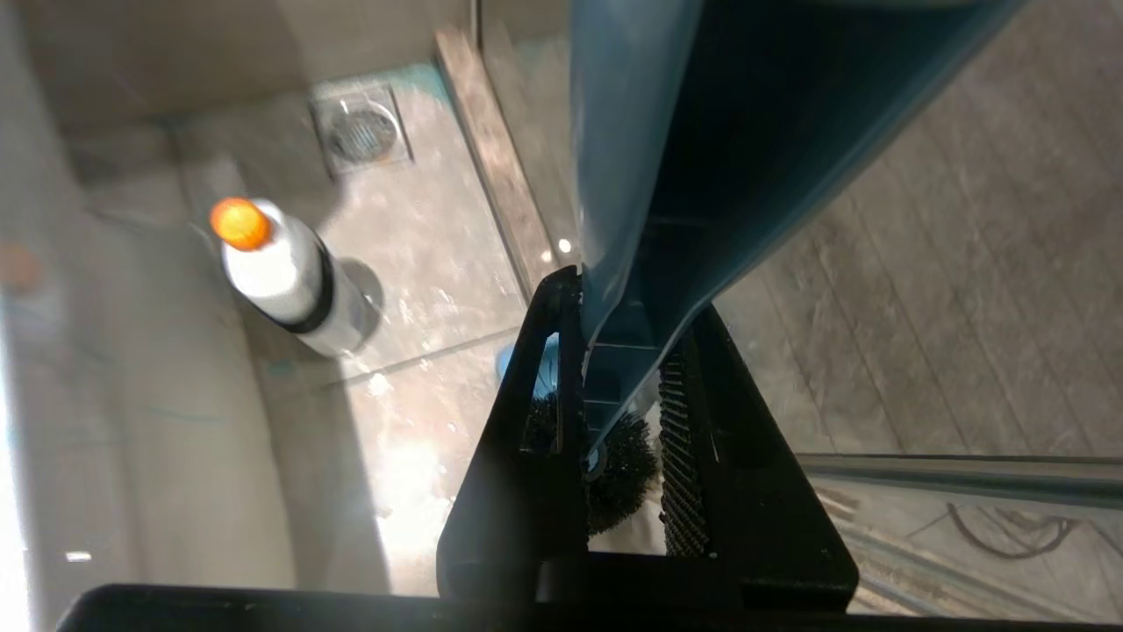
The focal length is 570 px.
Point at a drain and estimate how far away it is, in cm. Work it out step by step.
Position in the image: (364, 128)
Endpoints: (327, 139), (398, 134)
Apparent span = √((398 − 327)² + (139 − 134)²) = 71 px
Physical span ≈ 7.5 cm
Depth = focal length × physical span ÷ apparent span = 570 × 7.5 ÷ 71 = 60.2 cm
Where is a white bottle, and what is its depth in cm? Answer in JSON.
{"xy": [286, 275], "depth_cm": 38.5}
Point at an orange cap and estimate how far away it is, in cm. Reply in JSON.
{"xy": [247, 226], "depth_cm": 35.3}
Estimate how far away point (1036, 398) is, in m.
0.590
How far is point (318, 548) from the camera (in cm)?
50.8
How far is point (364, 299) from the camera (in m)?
0.556
